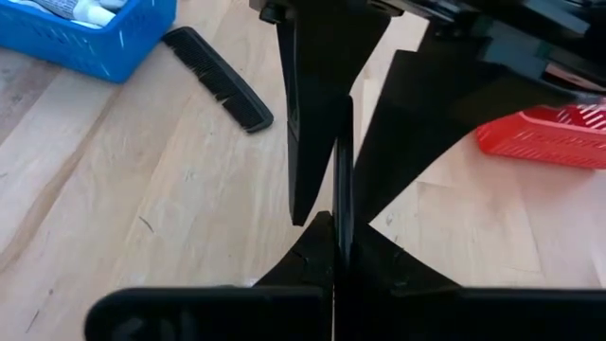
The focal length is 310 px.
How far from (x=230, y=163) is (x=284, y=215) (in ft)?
0.172

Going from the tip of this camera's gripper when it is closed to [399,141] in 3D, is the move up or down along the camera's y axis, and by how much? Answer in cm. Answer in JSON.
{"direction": "up", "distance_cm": 2.9}

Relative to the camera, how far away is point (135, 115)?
216mm

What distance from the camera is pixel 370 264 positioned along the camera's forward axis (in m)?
0.068

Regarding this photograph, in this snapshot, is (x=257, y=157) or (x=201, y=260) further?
(x=257, y=157)

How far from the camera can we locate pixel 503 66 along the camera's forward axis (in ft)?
0.251

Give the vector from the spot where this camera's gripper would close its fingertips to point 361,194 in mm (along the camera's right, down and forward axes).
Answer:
(10, -10, 4)

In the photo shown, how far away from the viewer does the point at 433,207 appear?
22.5 cm

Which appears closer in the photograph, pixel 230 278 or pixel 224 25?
pixel 230 278

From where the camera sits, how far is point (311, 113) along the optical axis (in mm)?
89

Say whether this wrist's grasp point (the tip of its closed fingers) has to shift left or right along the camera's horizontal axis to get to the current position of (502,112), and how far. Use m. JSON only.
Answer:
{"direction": "right", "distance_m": 0.046}

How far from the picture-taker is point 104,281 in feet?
0.532

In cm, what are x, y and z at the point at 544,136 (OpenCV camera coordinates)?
(17.8, -2.6, 22.5)

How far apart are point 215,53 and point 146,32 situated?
0.182 feet

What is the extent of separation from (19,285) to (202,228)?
91 millimetres

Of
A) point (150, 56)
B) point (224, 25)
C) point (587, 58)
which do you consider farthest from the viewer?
point (224, 25)

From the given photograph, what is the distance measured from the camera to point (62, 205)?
0.581 feet

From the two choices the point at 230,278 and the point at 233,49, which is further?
the point at 233,49

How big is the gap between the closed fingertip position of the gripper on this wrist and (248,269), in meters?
0.091

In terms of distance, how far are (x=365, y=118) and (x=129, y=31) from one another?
18.1 centimetres

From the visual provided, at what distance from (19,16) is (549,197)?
39.8 centimetres

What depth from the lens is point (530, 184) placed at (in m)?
0.255

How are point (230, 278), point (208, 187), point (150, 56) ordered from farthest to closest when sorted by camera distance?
point (150, 56)
point (208, 187)
point (230, 278)

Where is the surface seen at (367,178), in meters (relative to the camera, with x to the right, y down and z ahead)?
(0.023, 0.002, 0.112)

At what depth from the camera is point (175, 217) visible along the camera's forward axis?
0.186m

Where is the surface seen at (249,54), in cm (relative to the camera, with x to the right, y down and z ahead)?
(-4.9, -10.3, 26.9)

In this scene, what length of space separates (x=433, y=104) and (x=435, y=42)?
2.0 centimetres
